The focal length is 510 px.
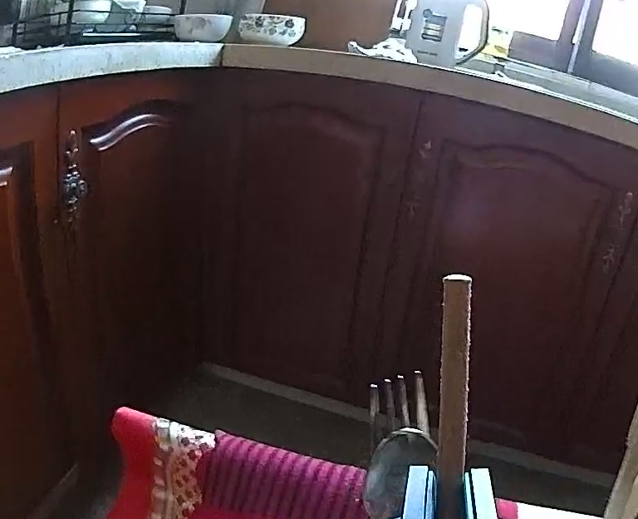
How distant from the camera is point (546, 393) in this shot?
3.051 ft

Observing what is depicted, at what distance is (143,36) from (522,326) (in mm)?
1104

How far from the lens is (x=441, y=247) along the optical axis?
2.997 ft

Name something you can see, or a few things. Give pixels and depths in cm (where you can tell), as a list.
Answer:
- brown chopstick (454, 386): 11.1 cm
- fork (399, 397)
- pale chopsticks (636, 461): 13.1 cm

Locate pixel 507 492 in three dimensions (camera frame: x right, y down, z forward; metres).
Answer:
(0.387, 0.486, 0.940)

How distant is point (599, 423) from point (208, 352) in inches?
35.53

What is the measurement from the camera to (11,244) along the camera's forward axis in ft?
1.96

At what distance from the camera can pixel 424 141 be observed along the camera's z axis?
33.90 inches

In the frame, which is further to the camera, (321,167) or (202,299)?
(202,299)

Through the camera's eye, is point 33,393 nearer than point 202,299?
Yes

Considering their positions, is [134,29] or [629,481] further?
[134,29]

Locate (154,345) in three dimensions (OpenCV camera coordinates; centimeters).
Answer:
(-34.1, 15.9, 100.3)

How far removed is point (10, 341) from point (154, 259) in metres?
0.37

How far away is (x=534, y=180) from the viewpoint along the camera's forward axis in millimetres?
810

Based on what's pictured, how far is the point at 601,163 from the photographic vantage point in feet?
2.47

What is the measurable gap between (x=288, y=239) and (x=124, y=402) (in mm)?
450

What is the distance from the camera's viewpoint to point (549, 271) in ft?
2.79

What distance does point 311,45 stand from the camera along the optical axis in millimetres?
1361
